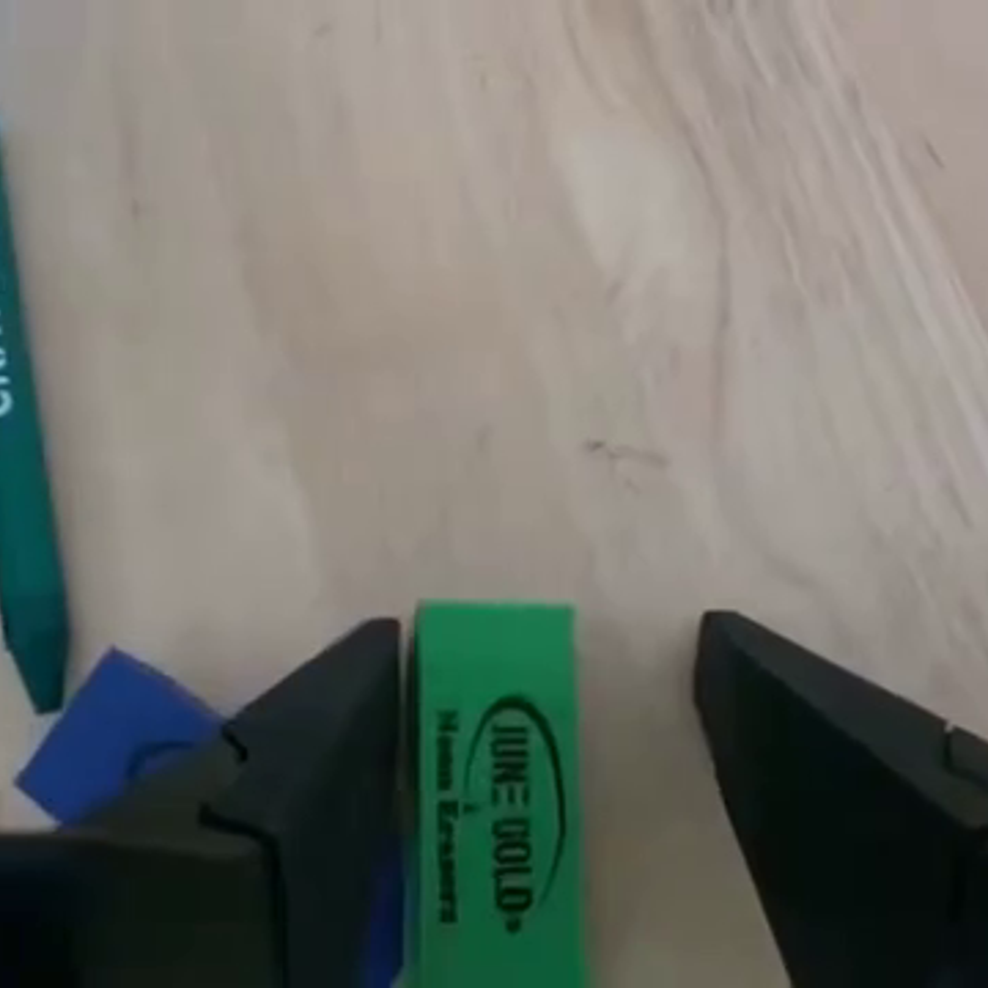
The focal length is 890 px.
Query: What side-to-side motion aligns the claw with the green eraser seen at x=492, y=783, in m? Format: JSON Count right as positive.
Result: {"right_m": -0.008}
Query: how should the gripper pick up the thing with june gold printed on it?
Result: close the jaws gently on its two long sides and lift it straight up.
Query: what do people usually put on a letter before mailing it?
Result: a postage stamp
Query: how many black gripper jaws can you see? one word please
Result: two
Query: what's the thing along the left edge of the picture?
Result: it looks like a teal crayon with a blunt tip, partly out of view.
